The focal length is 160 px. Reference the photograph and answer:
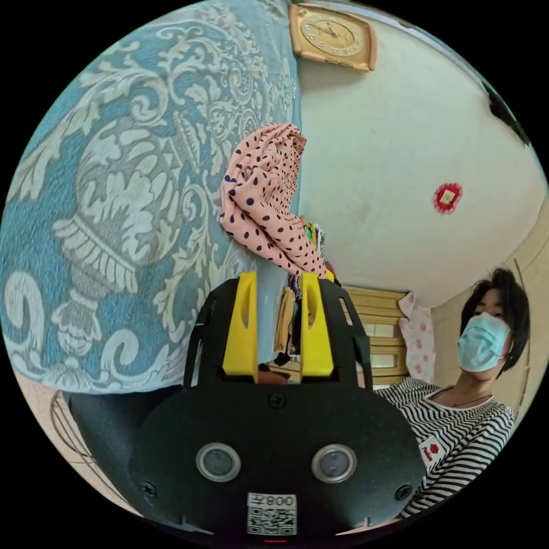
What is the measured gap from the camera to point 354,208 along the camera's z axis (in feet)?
3.56

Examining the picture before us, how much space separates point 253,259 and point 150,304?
209mm

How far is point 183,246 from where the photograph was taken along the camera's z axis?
10.0 cm

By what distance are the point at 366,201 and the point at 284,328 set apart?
1066 mm

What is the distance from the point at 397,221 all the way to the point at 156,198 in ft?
5.03

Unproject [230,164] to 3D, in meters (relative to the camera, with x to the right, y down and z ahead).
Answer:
(-0.050, -0.124, 0.144)

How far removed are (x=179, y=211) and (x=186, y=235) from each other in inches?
0.72

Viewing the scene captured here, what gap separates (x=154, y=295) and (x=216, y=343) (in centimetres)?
4.6

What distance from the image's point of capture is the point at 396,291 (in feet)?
6.83

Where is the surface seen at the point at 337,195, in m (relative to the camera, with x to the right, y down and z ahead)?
(0.440, -0.605, 1.023)

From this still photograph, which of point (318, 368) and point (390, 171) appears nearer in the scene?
point (318, 368)

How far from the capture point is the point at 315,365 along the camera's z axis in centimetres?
6.4

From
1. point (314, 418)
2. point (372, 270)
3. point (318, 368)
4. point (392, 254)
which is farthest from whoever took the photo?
point (372, 270)

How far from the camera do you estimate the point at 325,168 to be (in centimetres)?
84.8

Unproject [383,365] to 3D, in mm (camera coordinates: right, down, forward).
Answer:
(1403, 1118, 1643)

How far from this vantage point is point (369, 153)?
67.9 cm

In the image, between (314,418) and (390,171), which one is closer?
(314,418)

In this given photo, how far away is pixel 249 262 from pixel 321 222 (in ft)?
3.96

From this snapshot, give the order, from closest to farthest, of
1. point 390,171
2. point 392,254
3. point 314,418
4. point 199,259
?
1. point 314,418
2. point 199,259
3. point 390,171
4. point 392,254

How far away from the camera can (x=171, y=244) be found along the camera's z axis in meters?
0.09

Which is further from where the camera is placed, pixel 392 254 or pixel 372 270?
pixel 372 270

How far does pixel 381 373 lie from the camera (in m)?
1.59

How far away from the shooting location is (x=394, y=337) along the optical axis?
177.3cm
